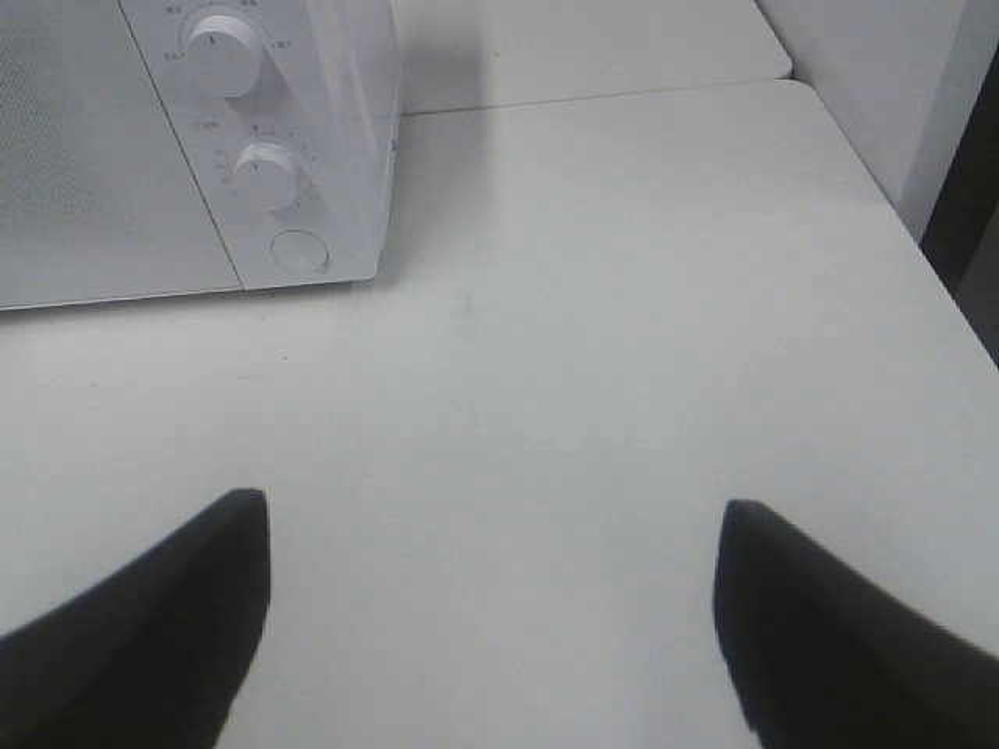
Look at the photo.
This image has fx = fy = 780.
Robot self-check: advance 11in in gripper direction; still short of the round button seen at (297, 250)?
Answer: yes
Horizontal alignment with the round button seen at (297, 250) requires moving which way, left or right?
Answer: left
